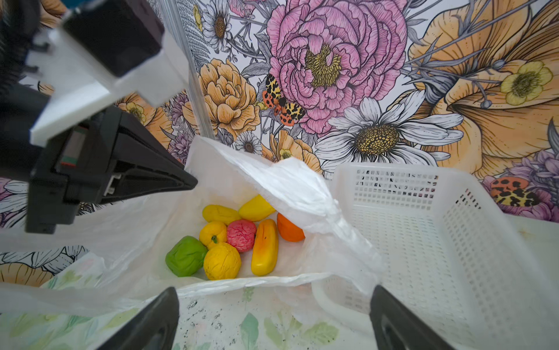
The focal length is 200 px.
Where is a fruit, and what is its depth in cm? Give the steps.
Location: (236, 242)
Opposite edges: (226, 236), (255, 236)
Size in the image = 255 - 226 = 29 px
True size ≈ 6.0 cm
Depth = focal length · true size / size in the image = 200 · 6.0 / 29 = 41.4 cm
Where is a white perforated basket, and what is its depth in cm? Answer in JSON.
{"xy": [453, 242], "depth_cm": 37.2}
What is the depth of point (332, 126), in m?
0.565
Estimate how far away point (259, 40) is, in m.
0.549
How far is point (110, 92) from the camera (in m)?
0.105
